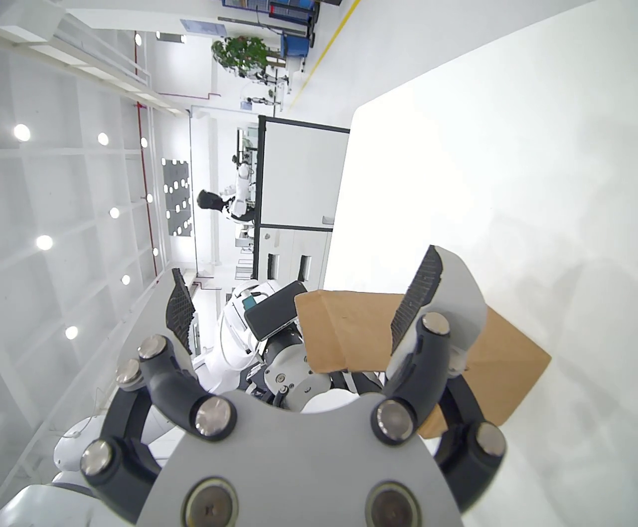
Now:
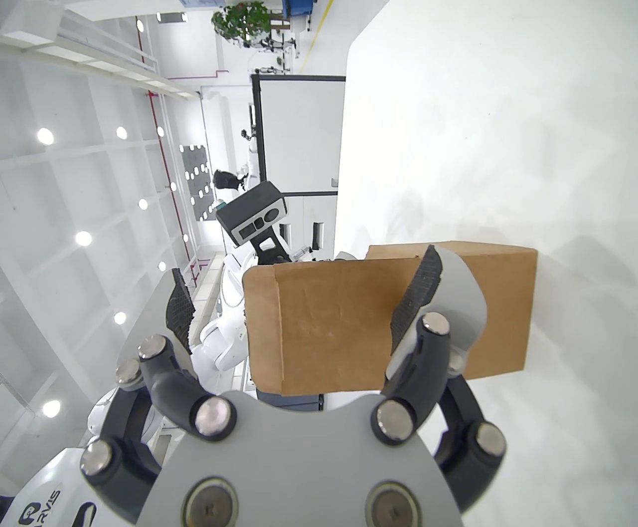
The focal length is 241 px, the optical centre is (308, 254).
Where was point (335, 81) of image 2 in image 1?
[337, 131]
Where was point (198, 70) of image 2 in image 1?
[190, 90]
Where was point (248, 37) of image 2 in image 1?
[244, 68]
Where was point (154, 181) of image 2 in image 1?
[129, 191]
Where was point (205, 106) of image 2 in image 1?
[193, 124]
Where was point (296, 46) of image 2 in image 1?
[289, 83]
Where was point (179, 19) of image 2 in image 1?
[178, 40]
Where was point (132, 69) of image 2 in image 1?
[124, 79]
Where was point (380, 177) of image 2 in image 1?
[380, 230]
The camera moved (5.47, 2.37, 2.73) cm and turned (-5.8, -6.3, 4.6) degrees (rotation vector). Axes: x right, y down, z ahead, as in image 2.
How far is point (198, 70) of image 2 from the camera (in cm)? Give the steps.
Match in image 1: (190, 90)
Lens distortion: too large to triangulate
Depth by eye ~ 497.4 cm
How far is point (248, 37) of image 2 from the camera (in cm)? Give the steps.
Match in image 1: (244, 68)
Lens distortion: too large to triangulate
Depth by eye ~ 381.8 cm
